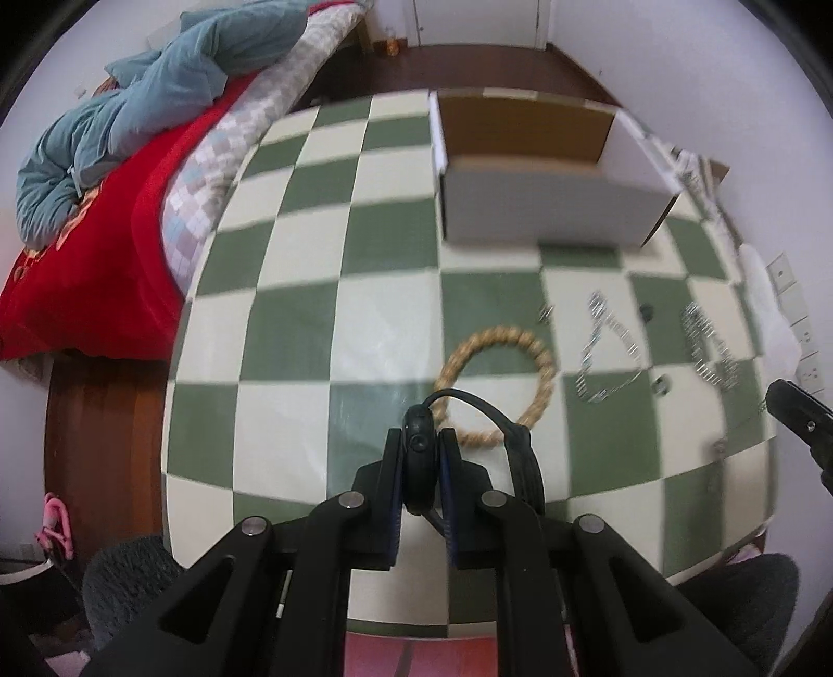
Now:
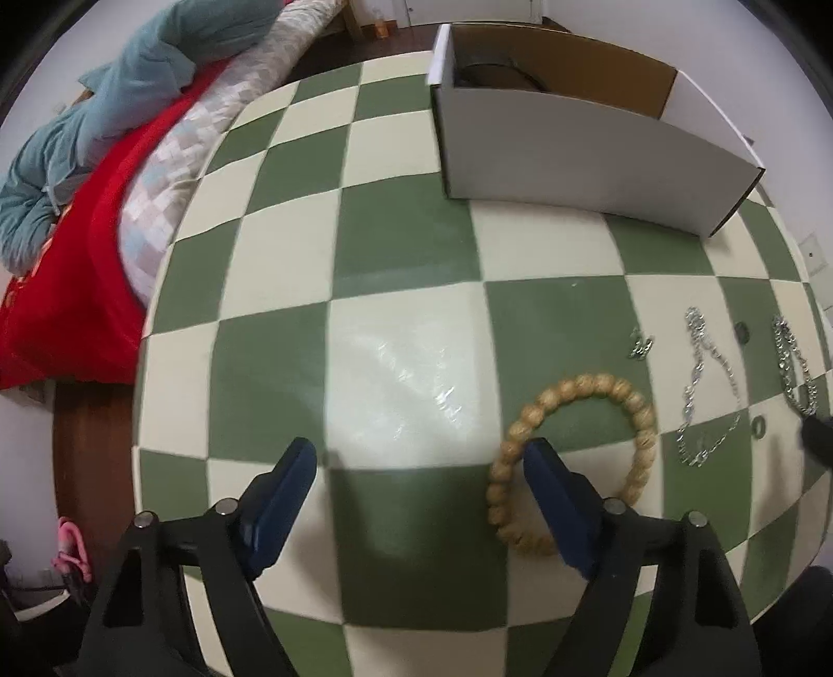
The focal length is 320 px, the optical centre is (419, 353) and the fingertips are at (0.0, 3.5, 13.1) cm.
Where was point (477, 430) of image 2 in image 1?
[427, 360]
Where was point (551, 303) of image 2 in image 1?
[484, 285]
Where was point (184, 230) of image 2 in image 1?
[223, 223]
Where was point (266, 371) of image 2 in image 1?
[291, 323]
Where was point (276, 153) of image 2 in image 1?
[301, 171]
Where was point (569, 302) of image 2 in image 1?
[496, 285]
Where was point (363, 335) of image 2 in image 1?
[359, 301]
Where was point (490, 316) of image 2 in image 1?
[442, 292]
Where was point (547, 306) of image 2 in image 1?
[481, 287]
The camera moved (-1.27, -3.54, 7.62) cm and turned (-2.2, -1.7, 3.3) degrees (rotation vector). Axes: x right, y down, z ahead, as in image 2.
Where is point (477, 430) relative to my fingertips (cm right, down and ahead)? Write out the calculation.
In image 1: (427, 360)
Lens distortion: small
With the camera's turn undone = (427, 360) rotated by (2.2, 1.7, -3.3) degrees = (437, 347)
Disparity in y = 347 - 430 = -83 px
Pixels from centre = 347 - 353 = -6 px
Depth = (focal length × move down - pixels from centre × move ahead) / disparity = (320 × (-3.54) - (-6) × 7.62) / (-83) = (-1132.8 - (-45.72)) / (-83) = -1087.08 / (-83) = 13.1 cm
Right of the camera = (x - centre x) × depth / focal length = (477 - 419) × 13.1 / 320 = 2.4 cm
Down from the camera = (y - centre y) × depth / focal length = (430 - 353) × 13.1 / 320 = 3.2 cm
From the fingertips = (right, down, depth) - fingertips = (2.4, 3.2, 13.1) - (0.0, 3.5, 13.1) = (2.4, -0.3, 0.0) cm
Between the fingers? maybe
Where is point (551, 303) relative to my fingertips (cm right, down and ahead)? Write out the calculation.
In image 1: (484, 285)
Lens distortion: too large to triangulate
Estimated depth ≈ 13.6 cm
Right of the camera ≈ 6.0 cm
Down from the camera ≈ -2.3 cm
From the fingertips = (right, down, depth) - fingertips = (6.0, -2.3, 13.6) - (0.0, 3.5, 13.1) = (6.0, -5.8, 0.5) cm
Between the fingers? no
